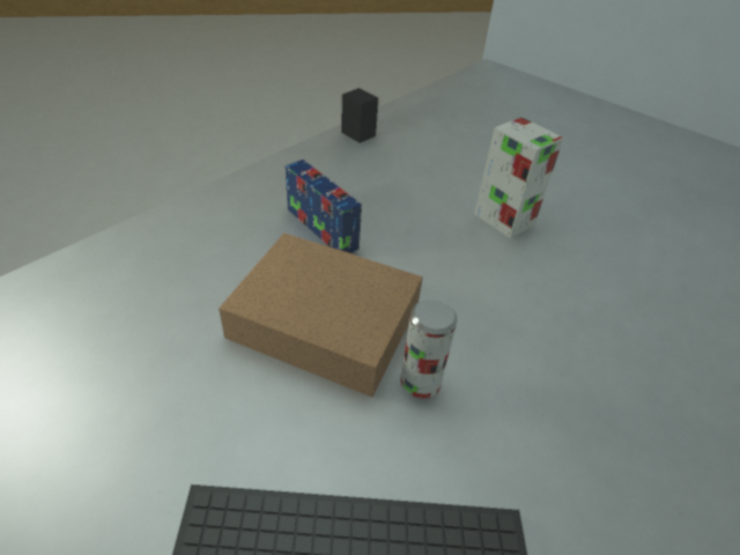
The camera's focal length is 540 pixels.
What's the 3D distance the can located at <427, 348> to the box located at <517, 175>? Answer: Roughly 39.2 centimeters
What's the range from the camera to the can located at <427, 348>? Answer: Roughly 63.4 centimeters
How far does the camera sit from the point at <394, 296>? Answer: Roughly 74.8 centimeters
